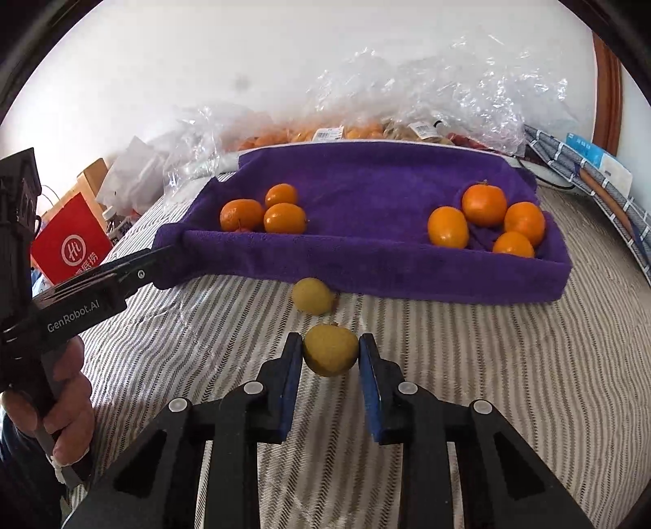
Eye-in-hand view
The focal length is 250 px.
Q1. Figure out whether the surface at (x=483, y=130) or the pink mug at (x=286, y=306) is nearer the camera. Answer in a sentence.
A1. There isn't a pink mug in this view.

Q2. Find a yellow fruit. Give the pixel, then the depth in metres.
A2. (x=330, y=350), 0.107 meters

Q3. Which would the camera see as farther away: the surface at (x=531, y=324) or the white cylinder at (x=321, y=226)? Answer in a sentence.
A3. This image doesn't seem to have a white cylinder in it.

